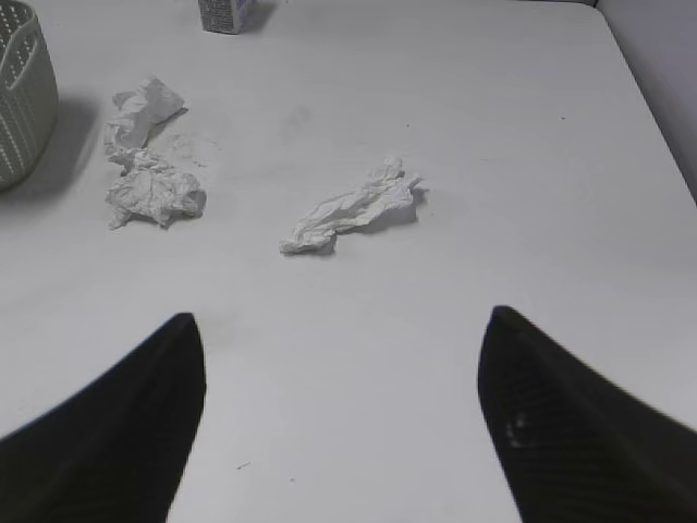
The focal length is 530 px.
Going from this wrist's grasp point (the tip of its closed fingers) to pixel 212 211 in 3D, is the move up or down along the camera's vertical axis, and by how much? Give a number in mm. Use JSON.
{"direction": "up", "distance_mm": 49}

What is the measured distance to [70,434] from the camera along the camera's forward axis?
7.4cm

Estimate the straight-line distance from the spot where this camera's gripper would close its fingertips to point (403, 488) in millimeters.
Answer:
202

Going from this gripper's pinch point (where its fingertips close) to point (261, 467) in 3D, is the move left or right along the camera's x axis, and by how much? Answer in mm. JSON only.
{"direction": "left", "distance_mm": 48}

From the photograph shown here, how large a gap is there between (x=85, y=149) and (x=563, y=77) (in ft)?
1.465

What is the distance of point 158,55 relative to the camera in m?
0.556

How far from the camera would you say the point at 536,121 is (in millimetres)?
483

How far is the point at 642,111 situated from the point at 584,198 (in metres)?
0.133

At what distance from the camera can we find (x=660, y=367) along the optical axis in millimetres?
334

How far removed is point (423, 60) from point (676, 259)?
0.983 feet

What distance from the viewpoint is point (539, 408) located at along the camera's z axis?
0.091 m

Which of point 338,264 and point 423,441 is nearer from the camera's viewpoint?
point 423,441

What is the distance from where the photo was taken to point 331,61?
0.546 meters

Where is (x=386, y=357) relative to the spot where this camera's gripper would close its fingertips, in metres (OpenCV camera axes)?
(0.023, 0.048, 0.216)

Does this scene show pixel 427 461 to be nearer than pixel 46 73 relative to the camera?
Yes

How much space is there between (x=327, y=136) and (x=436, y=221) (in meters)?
0.132

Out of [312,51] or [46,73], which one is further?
[312,51]

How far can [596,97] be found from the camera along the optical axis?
503 mm

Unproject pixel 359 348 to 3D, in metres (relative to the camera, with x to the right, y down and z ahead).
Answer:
(0.006, 0.068, 0.342)

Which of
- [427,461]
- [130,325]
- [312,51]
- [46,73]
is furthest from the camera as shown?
[312,51]

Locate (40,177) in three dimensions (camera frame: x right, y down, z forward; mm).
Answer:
(-254, -53, 442)

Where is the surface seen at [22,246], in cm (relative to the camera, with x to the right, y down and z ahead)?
(-24.1, 0.4, 39.5)

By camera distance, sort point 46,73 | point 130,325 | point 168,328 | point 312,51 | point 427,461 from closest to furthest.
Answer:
point 168,328 < point 427,461 < point 130,325 < point 46,73 < point 312,51

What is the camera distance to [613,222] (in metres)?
0.407

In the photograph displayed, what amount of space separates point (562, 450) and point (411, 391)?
0.812 ft

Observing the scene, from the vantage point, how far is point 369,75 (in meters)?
0.530

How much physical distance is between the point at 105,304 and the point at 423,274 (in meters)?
0.218
